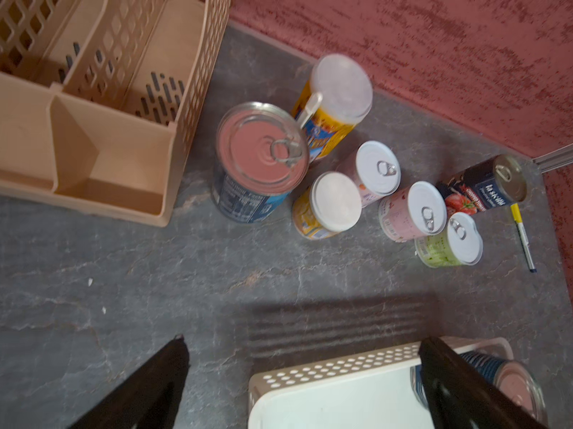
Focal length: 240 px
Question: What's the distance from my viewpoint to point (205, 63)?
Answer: I'd say 29.0 cm.

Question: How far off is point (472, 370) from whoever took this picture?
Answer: That's 7.1 cm.

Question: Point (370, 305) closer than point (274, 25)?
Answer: yep

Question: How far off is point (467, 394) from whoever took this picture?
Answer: 6.6 cm from the camera.

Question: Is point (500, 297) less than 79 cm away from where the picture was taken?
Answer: yep

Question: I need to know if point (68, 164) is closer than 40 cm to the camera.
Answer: yep

